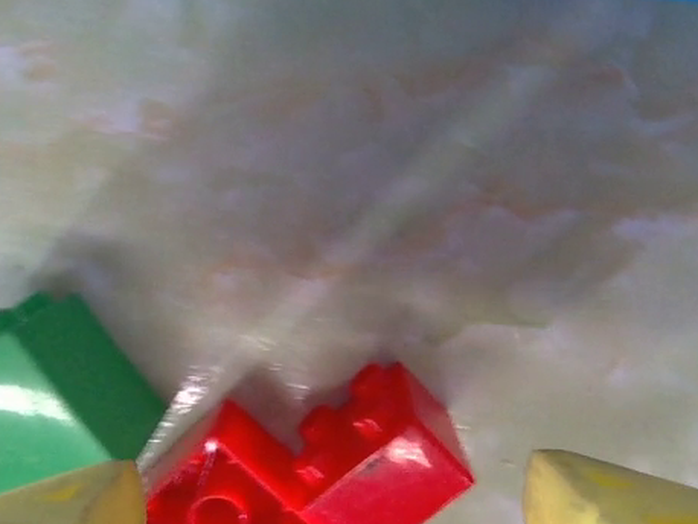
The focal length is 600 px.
Prompt: Please give distance of the surface at (457, 197) from the surface at (464, 236).
Response: approx. 0.010 meters

Prompt: What's the camera depth reading for the surface at (464, 236)?
Response: approx. 0.142 meters

Prompt: Tell me the distance between the surface at (465, 378) and the surface at (64, 157).
Response: approx. 0.110 meters

